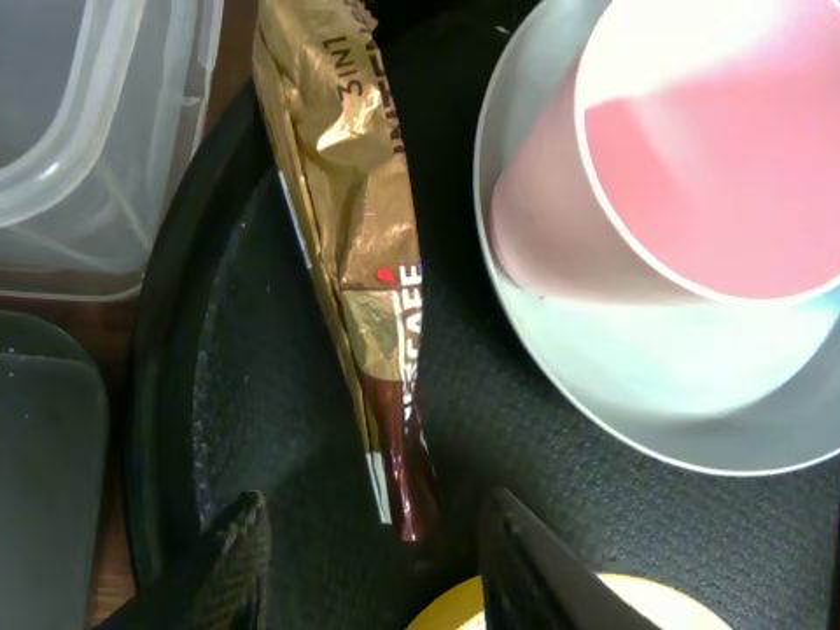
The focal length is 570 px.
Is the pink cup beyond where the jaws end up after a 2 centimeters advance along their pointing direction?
yep

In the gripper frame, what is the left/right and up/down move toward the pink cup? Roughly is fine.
right: 5 centimeters; up: 4 centimeters

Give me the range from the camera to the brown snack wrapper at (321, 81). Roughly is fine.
about 15 centimeters

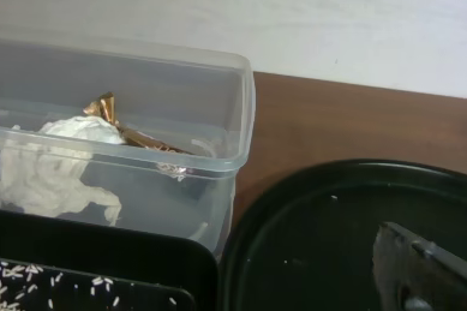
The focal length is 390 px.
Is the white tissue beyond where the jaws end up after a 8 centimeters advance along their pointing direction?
yep

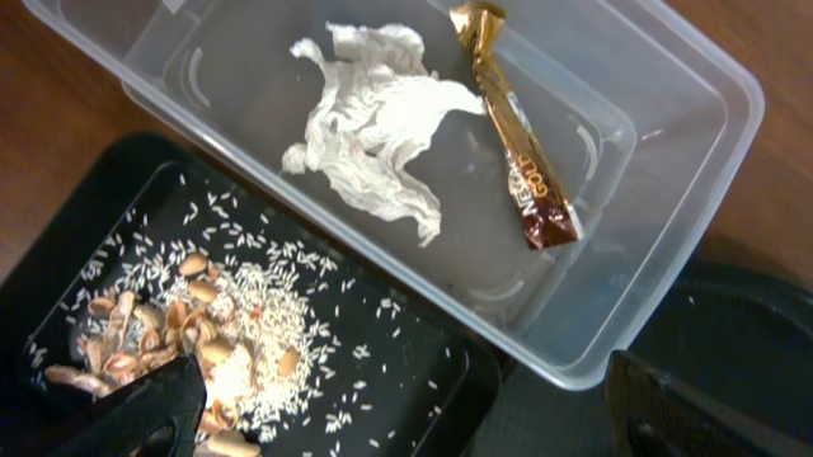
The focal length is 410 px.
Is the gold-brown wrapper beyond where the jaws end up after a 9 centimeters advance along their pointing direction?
yep

